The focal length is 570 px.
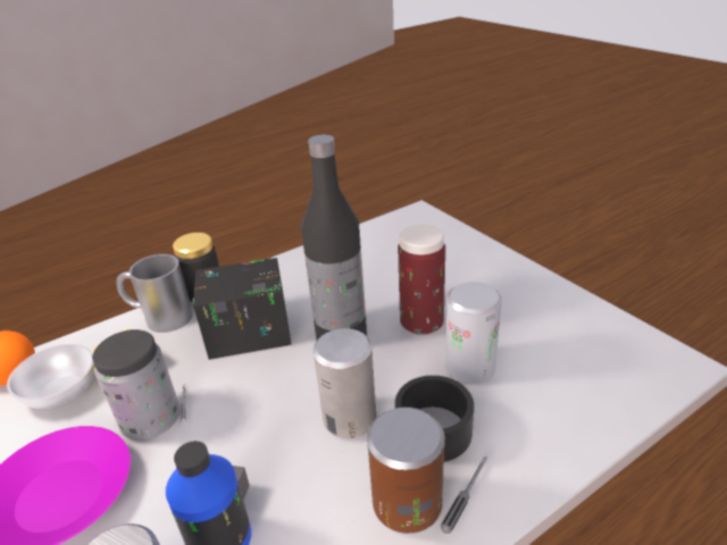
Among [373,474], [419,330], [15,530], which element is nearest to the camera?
[373,474]

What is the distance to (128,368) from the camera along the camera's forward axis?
0.634 metres

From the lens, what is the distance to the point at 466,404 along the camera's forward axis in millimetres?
663

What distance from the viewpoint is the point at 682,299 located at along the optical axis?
1.915m

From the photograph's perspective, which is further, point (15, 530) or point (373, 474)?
point (15, 530)

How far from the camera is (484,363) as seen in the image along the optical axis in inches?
28.40

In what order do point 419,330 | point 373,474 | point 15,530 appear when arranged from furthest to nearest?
point 419,330
point 15,530
point 373,474

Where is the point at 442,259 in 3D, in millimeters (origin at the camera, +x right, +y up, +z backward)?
(106, 18, -766)

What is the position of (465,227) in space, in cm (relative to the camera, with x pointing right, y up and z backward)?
(19.3, 8.5, -108.0)

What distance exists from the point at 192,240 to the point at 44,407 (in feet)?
1.021

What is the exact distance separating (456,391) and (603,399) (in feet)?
0.627

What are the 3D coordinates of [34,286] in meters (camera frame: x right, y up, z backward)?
(-1.278, -0.055, -2.216)

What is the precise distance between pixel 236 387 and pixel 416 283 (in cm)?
27.9

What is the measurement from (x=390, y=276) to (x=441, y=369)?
0.236 m

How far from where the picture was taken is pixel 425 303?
2.598 ft

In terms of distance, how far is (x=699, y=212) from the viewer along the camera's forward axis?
2.384 m

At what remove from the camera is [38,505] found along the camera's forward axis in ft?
2.050

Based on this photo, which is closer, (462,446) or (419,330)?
(462,446)

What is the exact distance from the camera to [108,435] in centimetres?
67.9

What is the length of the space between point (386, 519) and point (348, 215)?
1.155 ft

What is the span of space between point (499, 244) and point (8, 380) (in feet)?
2.566

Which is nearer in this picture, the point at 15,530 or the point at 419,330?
the point at 15,530

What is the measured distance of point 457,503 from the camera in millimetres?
588
